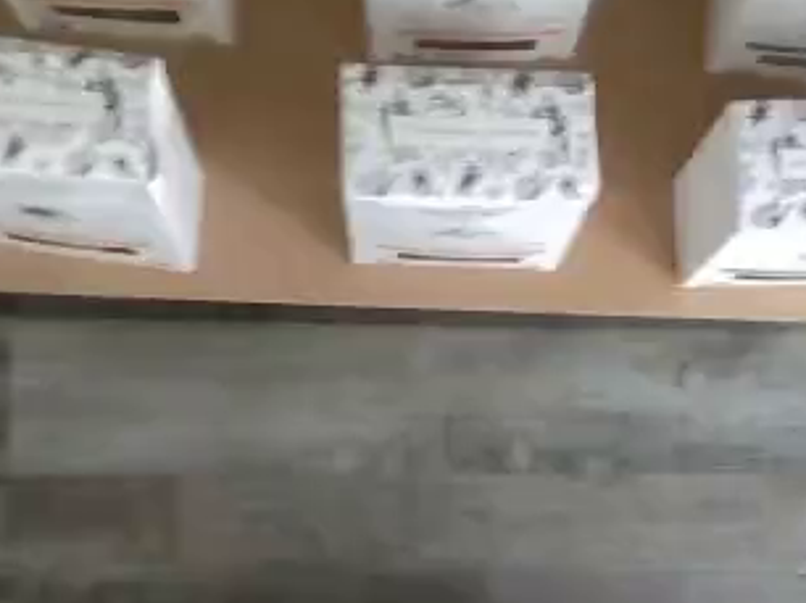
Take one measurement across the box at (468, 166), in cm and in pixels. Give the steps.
Real size ≈ 12.2 cm
Endpoints: (342, 162), (598, 172)
Size in pixels = √((598 − 342)² + (172 − 162)²) = 256 px
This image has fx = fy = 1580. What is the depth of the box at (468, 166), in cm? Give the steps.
Depth = focal length × real size ÷ size in pixels = 1580 × 12.2 ÷ 256 = 75.3 cm
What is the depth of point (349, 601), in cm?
98.7
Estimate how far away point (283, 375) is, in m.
1.00
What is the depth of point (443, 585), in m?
0.99
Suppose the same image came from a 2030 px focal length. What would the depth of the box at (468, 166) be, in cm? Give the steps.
Depth = focal length × real size ÷ size in pixels = 2030 × 12.2 ÷ 256 = 96.7 cm
